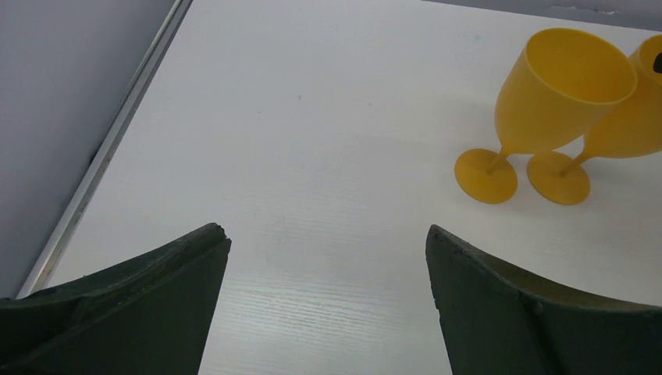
the stem at pixel [582, 156] depth	34.8 cm
lateral correction for the stem at pixel [582, 156]	right
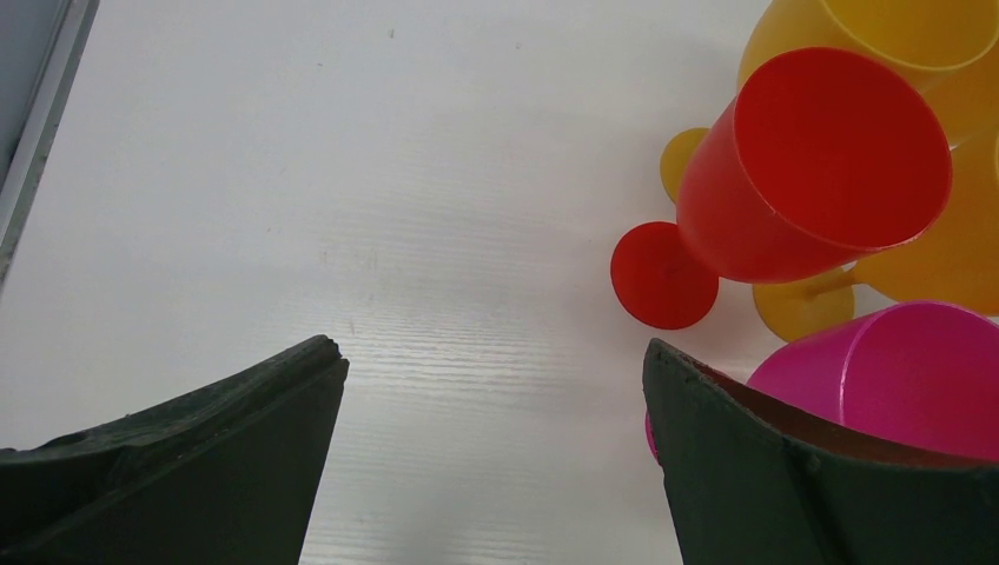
the red cup at pixel [816, 183] depth	21.9 cm
lateral correction for the red cup at pixel [816, 183]	right
